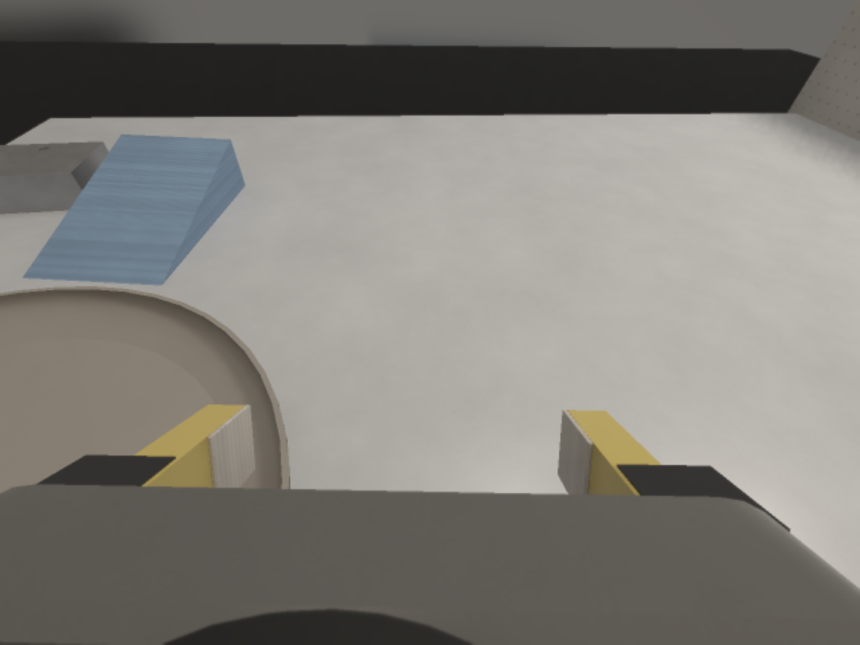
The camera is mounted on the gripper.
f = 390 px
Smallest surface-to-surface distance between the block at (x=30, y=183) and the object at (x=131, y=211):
11 mm
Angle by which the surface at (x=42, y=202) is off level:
90 deg
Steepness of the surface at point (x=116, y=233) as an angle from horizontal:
16 deg
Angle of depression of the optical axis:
45 deg
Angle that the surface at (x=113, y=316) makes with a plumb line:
64 deg
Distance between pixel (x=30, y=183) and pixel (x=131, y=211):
86 mm
